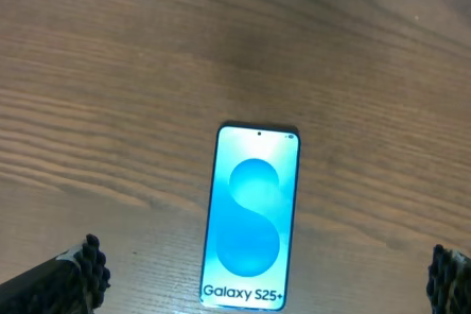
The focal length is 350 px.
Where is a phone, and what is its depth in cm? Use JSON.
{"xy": [254, 182], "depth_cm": 30.7}
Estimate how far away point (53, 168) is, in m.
0.306
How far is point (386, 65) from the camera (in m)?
0.336
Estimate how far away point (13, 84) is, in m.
0.311
